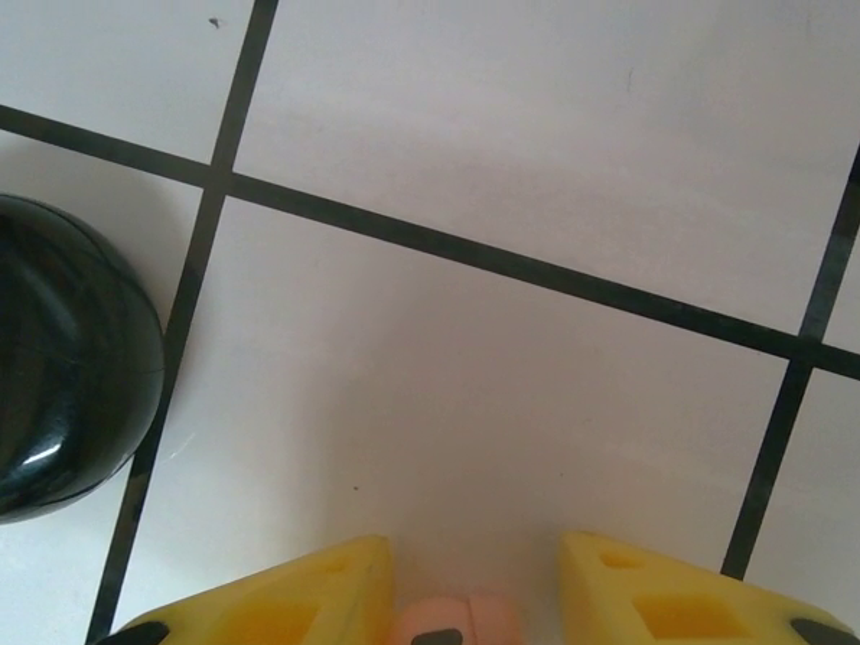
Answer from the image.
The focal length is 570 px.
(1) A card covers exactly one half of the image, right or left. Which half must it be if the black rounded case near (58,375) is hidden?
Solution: left
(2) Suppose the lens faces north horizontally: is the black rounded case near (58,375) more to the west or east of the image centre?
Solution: west
